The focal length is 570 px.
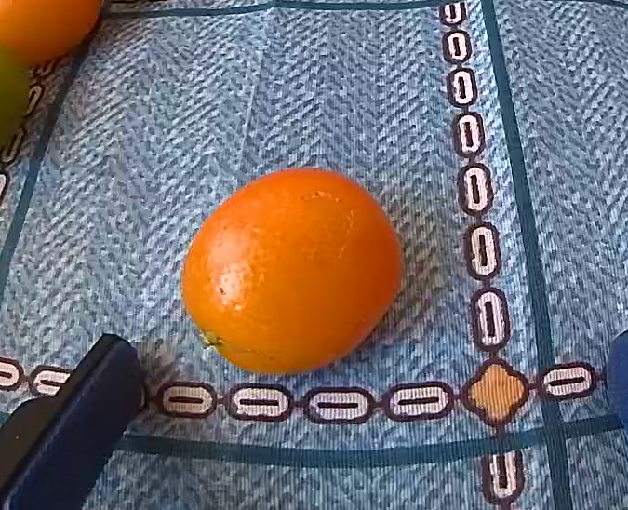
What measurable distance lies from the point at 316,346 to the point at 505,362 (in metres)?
0.040

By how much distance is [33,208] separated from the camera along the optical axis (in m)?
0.135

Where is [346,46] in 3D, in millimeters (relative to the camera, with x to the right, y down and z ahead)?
(9, -59, 155)

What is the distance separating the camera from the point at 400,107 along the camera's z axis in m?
0.144

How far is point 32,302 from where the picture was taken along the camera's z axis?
0.124 m

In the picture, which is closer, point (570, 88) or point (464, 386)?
point (464, 386)

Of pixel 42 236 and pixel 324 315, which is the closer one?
pixel 324 315

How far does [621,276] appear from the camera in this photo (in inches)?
4.56

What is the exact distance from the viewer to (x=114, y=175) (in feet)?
0.457

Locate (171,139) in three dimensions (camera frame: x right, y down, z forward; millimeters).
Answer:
(-37, -29, 143)

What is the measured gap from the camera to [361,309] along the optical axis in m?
0.100

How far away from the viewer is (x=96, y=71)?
0.156 metres

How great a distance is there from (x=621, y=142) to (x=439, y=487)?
0.316 feet

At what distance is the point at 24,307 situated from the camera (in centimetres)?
12.3

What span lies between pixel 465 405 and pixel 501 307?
0.89 inches

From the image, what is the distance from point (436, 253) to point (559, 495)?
58 millimetres

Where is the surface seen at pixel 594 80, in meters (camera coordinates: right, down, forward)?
(0.079, -0.048, 0.142)

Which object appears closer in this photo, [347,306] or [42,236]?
[347,306]

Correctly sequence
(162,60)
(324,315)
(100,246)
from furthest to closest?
(162,60)
(100,246)
(324,315)

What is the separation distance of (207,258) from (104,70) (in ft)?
0.292

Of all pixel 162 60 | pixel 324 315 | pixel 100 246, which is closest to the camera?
pixel 324 315

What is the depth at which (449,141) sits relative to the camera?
0.137 m

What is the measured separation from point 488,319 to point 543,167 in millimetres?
42
